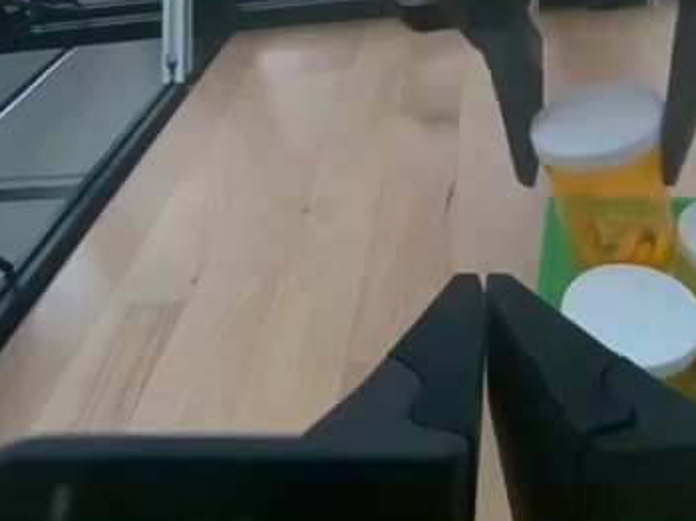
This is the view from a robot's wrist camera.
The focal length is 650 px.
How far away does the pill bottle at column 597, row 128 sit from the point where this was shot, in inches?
Looks like 8.6 in.
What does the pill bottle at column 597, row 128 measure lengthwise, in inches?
Somewhere around 2.5 in.
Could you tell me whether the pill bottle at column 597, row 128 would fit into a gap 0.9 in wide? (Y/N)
N
